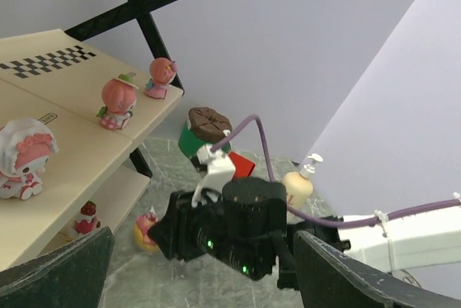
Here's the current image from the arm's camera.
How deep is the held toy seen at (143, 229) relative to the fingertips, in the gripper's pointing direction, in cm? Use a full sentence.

The approach-axis offset between the TCP and the held toy seen at (143, 229) is 21.7 centimeters.

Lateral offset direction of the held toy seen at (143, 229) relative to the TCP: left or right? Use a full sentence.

To grasp the held toy seen at (143, 229), the jaws have to slide left.

